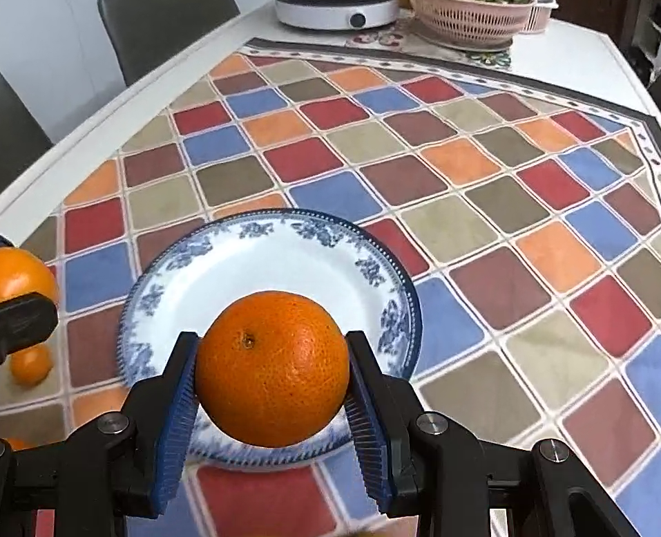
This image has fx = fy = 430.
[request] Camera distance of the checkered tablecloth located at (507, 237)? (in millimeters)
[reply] About 363 mm from the camera.
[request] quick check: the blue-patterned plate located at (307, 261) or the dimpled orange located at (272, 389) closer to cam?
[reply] Should be the dimpled orange.
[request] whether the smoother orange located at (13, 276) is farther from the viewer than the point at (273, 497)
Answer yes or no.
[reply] No.
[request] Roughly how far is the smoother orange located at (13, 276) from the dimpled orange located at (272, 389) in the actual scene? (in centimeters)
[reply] Close to 9.8 cm.
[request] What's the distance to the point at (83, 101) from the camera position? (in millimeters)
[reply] That's 994 mm.
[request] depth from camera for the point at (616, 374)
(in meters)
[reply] 0.271 m, roughly.
